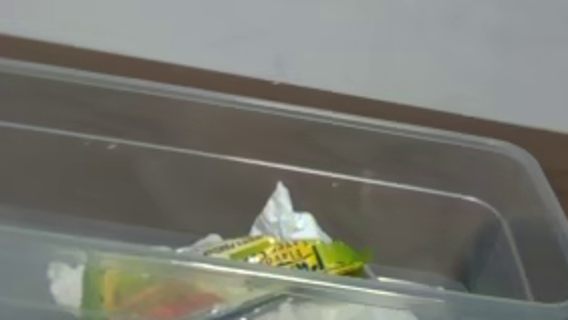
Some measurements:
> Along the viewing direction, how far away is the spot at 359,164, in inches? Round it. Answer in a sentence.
The estimated depth of the spot at 359,164 from the camera is 13 inches.
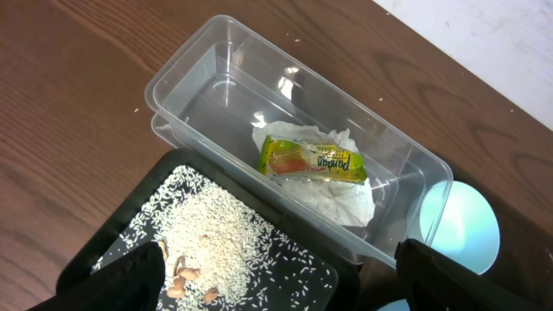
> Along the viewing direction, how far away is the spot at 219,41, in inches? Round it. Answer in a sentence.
The estimated depth of the spot at 219,41 from the camera is 13 inches.
